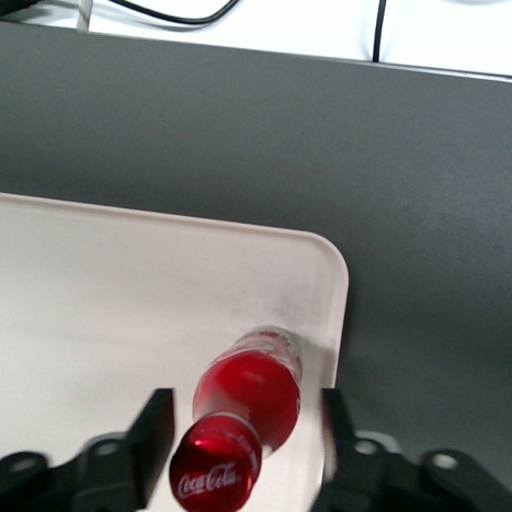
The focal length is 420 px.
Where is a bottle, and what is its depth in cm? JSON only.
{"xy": [247, 391], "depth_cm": 18.0}
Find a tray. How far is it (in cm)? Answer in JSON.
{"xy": [57, 309], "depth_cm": 32.4}
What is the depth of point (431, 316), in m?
0.307
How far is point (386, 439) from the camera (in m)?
0.299
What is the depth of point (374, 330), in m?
0.309
